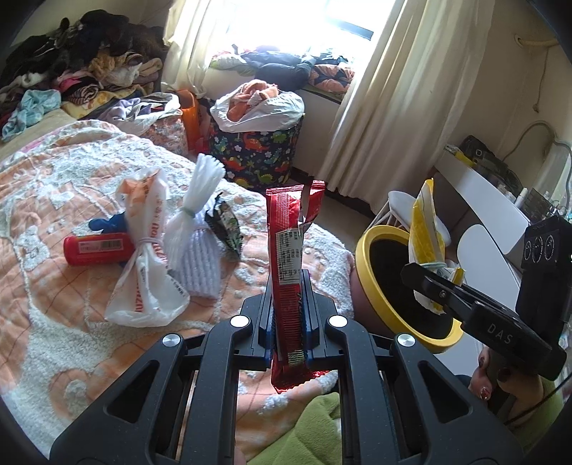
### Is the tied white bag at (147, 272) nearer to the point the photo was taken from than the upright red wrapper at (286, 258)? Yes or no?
No

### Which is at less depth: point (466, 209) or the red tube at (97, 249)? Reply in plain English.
Out of point (466, 209) and the red tube at (97, 249), closest to the camera is the red tube at (97, 249).

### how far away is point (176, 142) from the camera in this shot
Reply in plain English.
The distance from the camera to point (176, 142) is 1.191 m.

